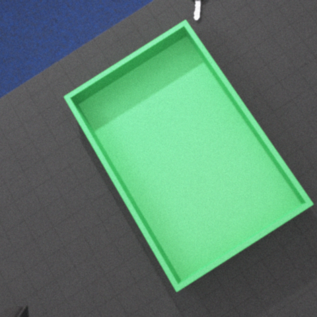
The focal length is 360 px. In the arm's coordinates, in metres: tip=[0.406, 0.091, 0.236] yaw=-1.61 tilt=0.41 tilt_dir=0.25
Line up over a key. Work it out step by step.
Key: at (197, 9)
Spot straight below the gripper: (216, 248)
Gap right in the image: about -0.020 m
Gap up in the image: about 0.258 m
Image right, in the arm's axes = (cos(yaw), sin(yaw)) = (cos(-1.61), sin(-1.61)) = (-0.039, -0.999)
Image up, in the arm's axes = (-sin(yaw), cos(yaw)) = (0.999, -0.039)
Move = gap right * image right + gap up * image up = -0.020 * (-0.039, -0.999) + 0.258 * (0.999, -0.039) = (0.259, 0.010) m
Target = tip + move = (0.406, 0.091) + (0.259, 0.010) = (0.665, 0.101) m
Distance to move = sqrt(0.259^2 + 0.010^2) = 0.259 m
Lined up to begin with (within 0.02 m)? 0.259 >= 0.02, so no
